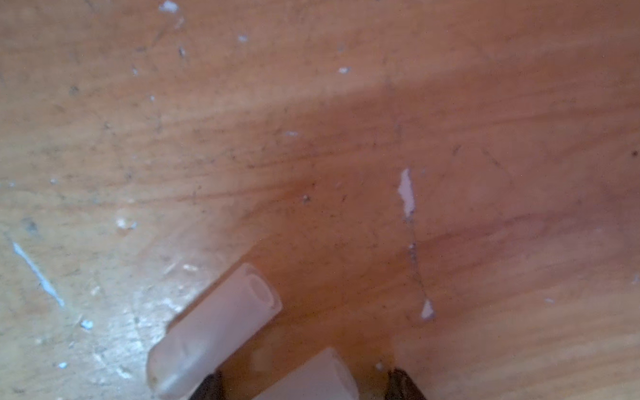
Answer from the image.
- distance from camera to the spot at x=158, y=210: 3.4 inches
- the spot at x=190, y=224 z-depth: 3.4 inches
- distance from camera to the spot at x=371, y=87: 3.3 inches
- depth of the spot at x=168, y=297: 3.5 inches
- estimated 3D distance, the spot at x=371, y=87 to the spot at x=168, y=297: 3.1 inches
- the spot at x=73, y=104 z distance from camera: 3.1 inches
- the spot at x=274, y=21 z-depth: 3.1 inches
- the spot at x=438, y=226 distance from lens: 3.6 inches
